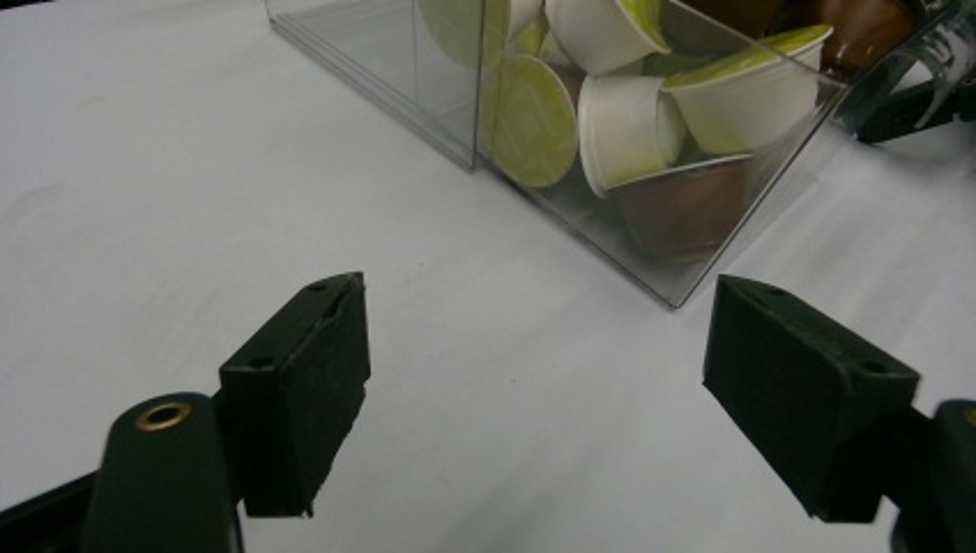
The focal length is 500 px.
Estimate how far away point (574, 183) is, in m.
0.27
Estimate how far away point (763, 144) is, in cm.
20.0
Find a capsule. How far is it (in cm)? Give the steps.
Location: (627, 127)
Edge pixels: (578, 135), (684, 135)
Apparent size = 684 - 578 = 106 px
Physical size ~ 5.2 cm
Depth = focal length * physical size / apparent size = 500 * 5.2 / 106 = 24.5 cm
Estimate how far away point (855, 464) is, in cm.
7.0
